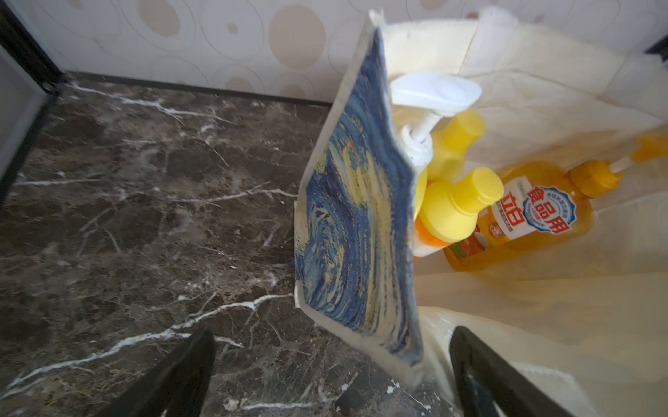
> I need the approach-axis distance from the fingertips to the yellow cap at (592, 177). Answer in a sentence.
I'd say 166 millimetres.
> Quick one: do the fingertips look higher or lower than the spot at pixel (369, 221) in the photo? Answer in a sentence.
The fingertips are lower in the photo.
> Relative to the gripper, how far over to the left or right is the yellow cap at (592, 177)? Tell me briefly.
Something like 270 millimetres right.
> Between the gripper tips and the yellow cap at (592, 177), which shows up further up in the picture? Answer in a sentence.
The yellow cap at (592, 177) is further up in the picture.
